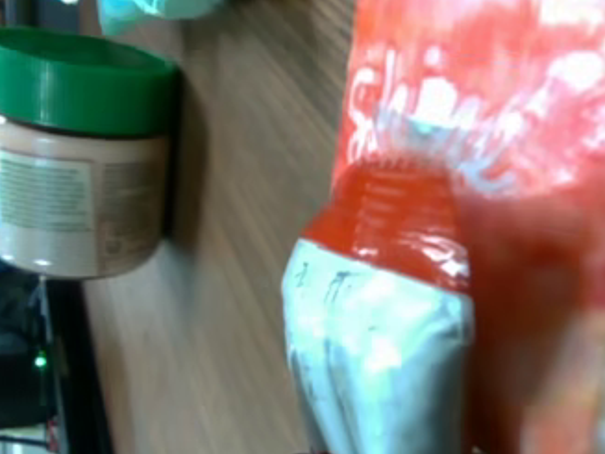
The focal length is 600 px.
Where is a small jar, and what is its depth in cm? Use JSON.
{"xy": [74, 89], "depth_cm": 19.8}
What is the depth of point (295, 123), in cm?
15.0
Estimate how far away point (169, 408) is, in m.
0.269
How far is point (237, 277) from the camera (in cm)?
18.9
